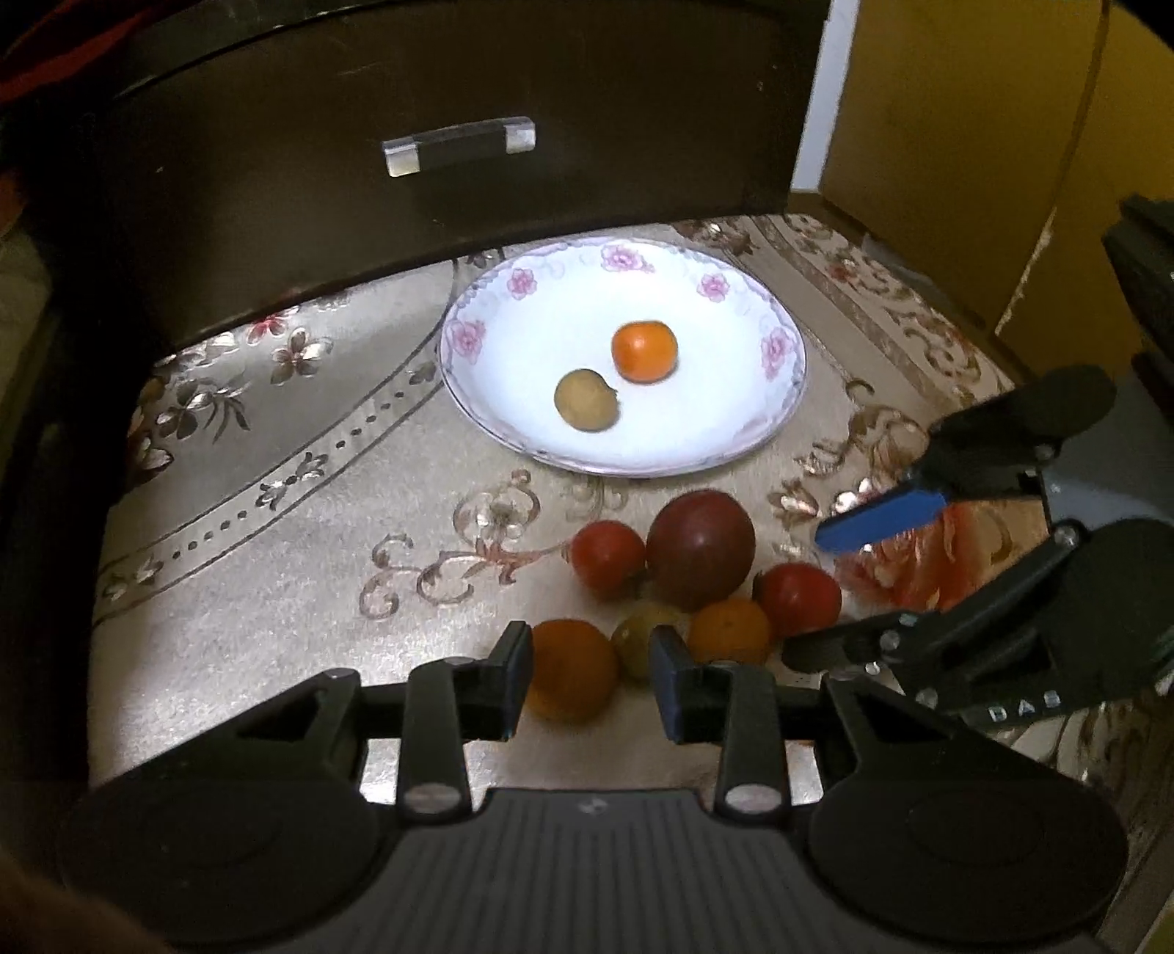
Operator: Which side of the white flowered plate at x=771, y=412 would you tap to send it toward the middle of the picture, right or left?
Robot: right
Operator: In a Cartesian frame with y pointing up over the image, would subtracting the y of the large dark red fruit at x=701, y=551 from the y of the small brownish-green fruit at x=585, y=398 give a positive or negative number?
Robot: positive
